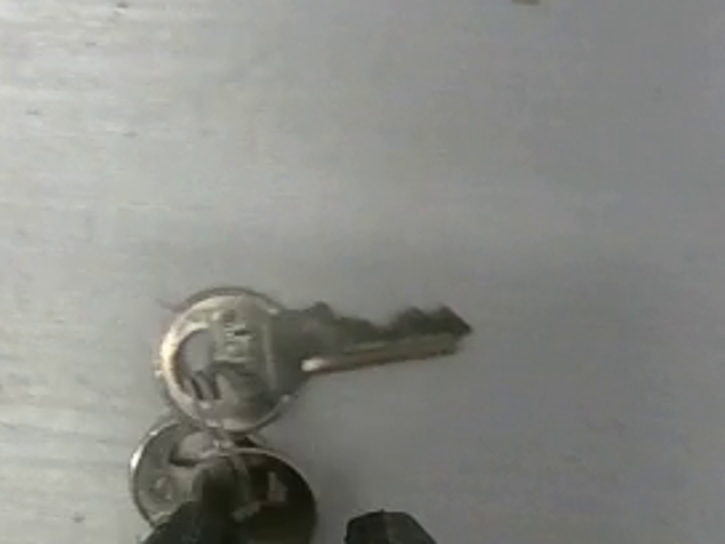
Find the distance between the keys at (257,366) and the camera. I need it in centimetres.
15.2 cm or so.
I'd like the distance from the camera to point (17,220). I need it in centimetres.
Roughly 14.7 cm from the viewpoint.
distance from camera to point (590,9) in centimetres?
Maybe 14.3 cm.
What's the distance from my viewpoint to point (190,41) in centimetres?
I'd estimate 14.3 cm.
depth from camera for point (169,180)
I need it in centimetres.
Approximately 14.7 cm.
